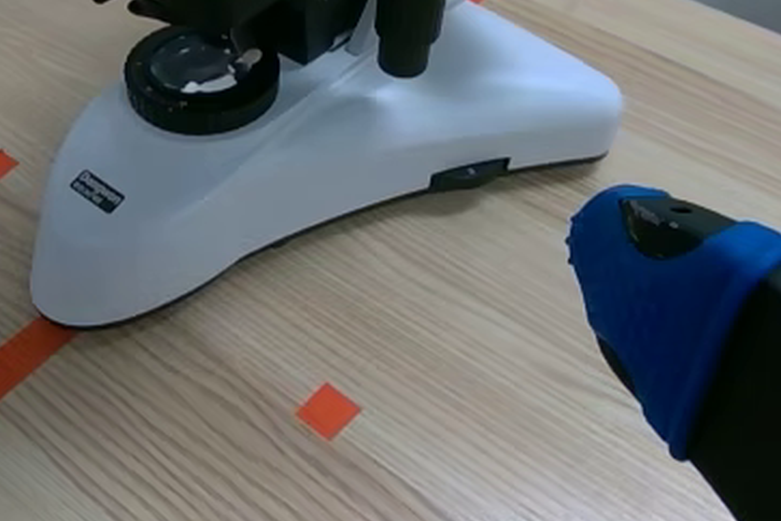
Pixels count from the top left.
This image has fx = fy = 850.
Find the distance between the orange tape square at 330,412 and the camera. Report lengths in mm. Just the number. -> 340
